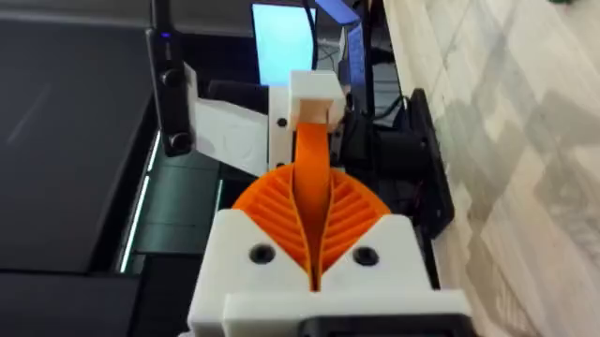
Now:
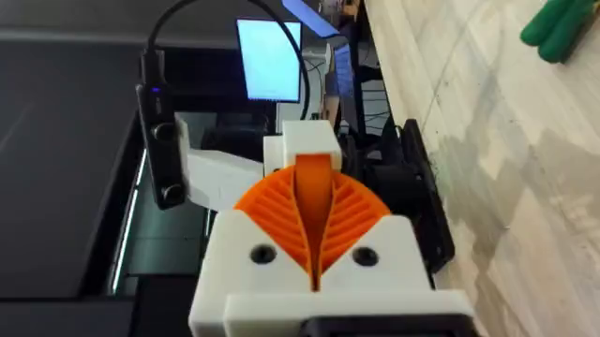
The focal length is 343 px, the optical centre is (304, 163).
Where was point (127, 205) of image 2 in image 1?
[138, 189]
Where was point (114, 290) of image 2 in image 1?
[122, 269]
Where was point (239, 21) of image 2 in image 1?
[254, 6]
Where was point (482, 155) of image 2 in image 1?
[486, 118]
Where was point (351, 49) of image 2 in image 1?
[364, 28]
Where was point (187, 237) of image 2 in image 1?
[195, 221]
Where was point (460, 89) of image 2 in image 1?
[468, 51]
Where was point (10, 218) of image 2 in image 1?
[25, 193]
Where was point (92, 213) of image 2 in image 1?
[103, 192]
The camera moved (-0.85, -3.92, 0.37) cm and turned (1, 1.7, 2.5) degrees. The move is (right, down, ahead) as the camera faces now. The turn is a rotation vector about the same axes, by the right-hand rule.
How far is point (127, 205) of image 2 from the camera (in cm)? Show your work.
Match in image 1: (138, 189)
Lens distortion: small
Without the rotation = (138, 189) rotated by (-1, -1.7, -2.5) degrees = (126, 203)
Shift in y = 203 - 205 = -2 px, too small to triangulate
Depth by eye ≈ 287.8 cm
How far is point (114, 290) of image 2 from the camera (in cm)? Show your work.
Match in image 1: (122, 269)
Lens distortion: small
Without the rotation = (122, 269) rotated by (-1, -1.7, -2.5) degrees = (113, 286)
Shift in y = 286 - 290 = -4 px, too small to triangulate
Depth by eye ≈ 272.1 cm
